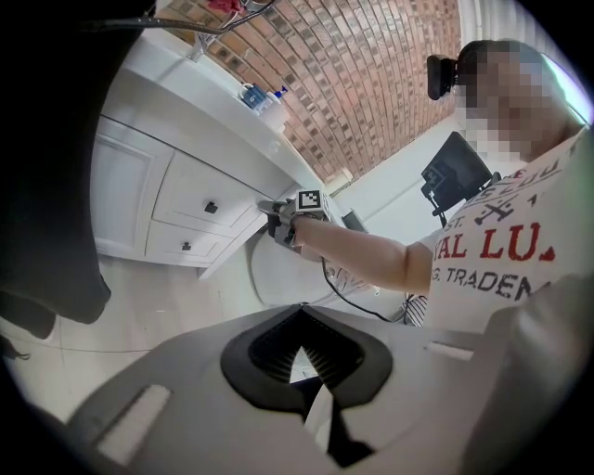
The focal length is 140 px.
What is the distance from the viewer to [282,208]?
32.1 cm

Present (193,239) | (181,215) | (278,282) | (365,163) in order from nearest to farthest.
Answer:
(181,215) < (193,239) < (278,282) < (365,163)

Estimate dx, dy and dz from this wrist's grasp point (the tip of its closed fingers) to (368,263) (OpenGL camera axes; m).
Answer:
(0.124, -0.002, -0.137)

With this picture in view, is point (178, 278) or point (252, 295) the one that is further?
point (252, 295)

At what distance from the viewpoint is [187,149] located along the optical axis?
0.206 m

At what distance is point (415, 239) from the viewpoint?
102.3 centimetres

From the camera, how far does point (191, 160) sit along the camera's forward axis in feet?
0.745

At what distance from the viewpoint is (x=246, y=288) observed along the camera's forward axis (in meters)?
0.828

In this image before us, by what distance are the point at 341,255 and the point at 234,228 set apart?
1.213 feet

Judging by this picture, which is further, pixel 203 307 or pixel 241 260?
pixel 241 260

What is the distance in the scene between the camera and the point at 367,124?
0.909 metres

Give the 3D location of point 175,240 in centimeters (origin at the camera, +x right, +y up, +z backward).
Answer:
(-40.8, -2.2, -37.6)

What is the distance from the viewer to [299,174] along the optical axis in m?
0.365

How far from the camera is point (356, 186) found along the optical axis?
1.428 metres

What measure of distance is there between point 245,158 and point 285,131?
74.7cm

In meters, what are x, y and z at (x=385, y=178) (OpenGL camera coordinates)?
(0.918, 0.589, -1.276)

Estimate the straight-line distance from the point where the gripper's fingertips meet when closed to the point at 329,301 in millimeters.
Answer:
779

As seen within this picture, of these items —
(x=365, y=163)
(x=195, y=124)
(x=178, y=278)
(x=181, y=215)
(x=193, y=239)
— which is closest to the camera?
(x=195, y=124)

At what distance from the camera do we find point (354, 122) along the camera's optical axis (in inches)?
34.46

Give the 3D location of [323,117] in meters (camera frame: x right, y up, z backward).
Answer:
(0.172, 0.811, -0.791)

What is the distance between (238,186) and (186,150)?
6.02 inches

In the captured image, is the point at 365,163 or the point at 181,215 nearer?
the point at 181,215

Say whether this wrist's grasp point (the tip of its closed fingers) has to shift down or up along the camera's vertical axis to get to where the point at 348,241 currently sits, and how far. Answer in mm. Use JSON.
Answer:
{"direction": "up", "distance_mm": 39}

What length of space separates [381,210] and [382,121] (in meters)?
0.823

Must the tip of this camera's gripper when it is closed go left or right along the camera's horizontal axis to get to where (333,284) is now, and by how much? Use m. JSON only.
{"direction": "right", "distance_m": 0.193}

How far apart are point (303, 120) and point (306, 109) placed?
3.04 inches

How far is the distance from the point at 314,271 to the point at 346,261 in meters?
0.520
